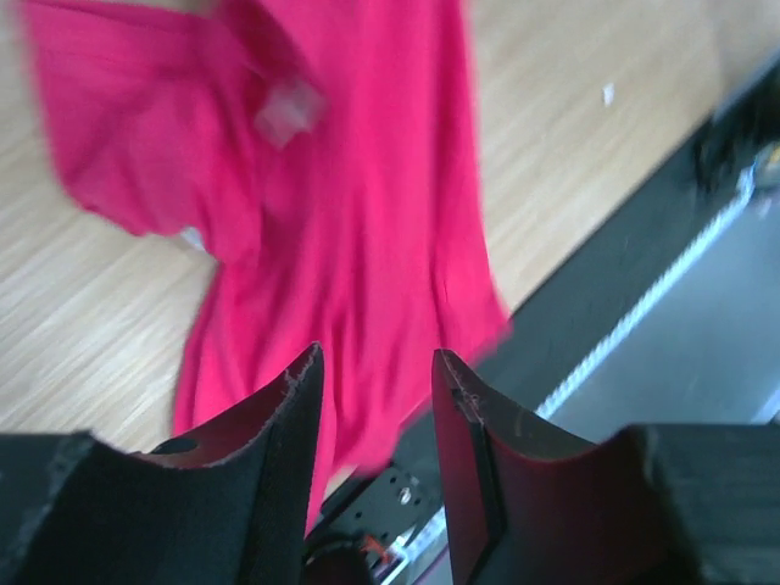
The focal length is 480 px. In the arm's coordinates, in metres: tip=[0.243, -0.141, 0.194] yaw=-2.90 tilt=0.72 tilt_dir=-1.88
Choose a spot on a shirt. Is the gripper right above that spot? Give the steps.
Shirt: at (354, 182)
Going straight down, the gripper lands at: (262, 252)
Offset right in the picture ~ 0.056 m
Offset up in the picture ~ 0.044 m
Picture right, in the arm's axes = (cos(yaw), sin(yaw)) = (cos(-2.90), sin(-2.90)) = (-0.971, -0.239)
Picture up, in the arm's axes = (-sin(yaw), cos(yaw)) = (0.239, -0.971)
Move = offset right * picture right + offset up * picture up = 0.056 * (-0.971, -0.239) + 0.044 * (0.239, -0.971) = (-0.044, -0.056) m
Target = tip + move = (0.243, -0.141) + (-0.044, -0.056) = (0.199, -0.197) m
Length of the move = sqrt((-0.044)**2 + (-0.056)**2) = 0.071 m
Lined up (within 0.02 m)? 0.071 >= 0.02, so no
